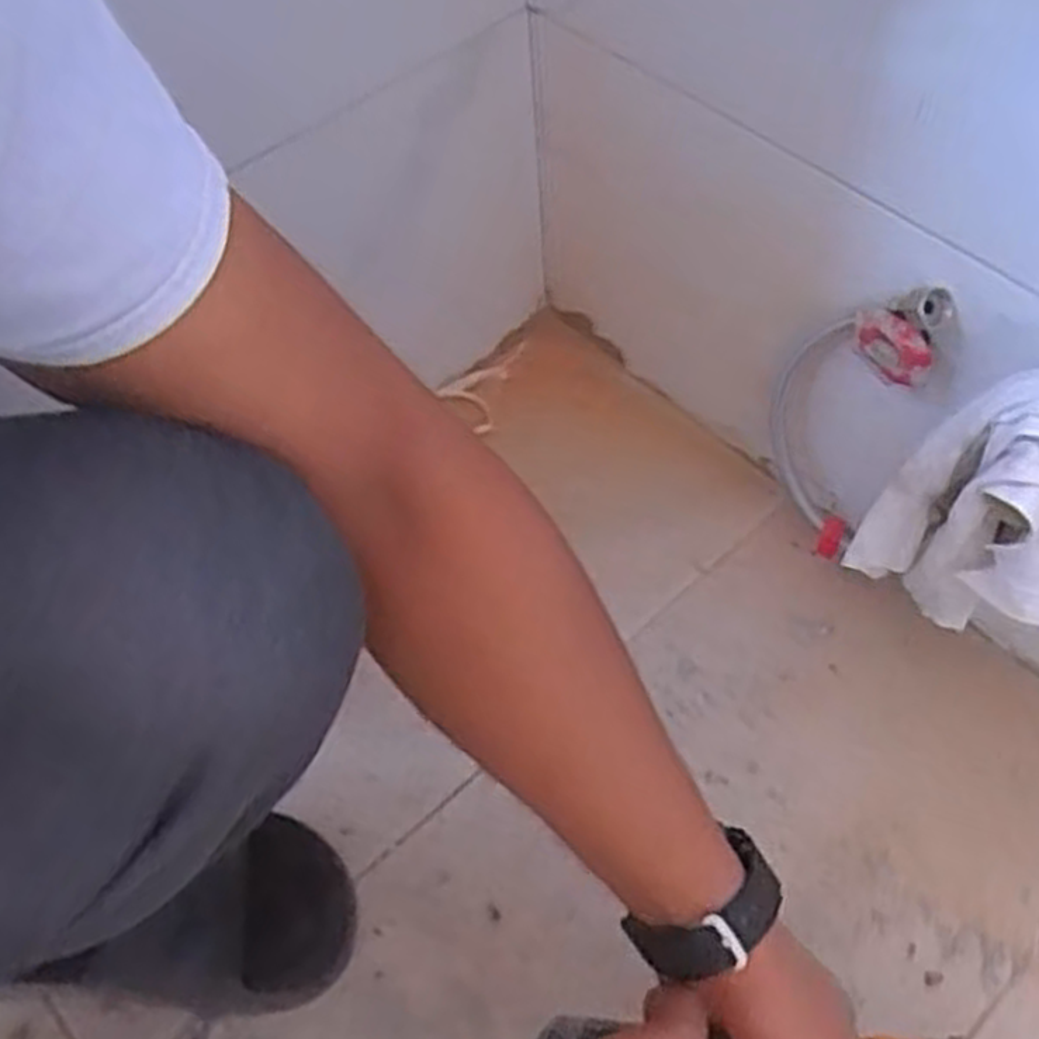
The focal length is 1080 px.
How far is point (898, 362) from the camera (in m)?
0.66
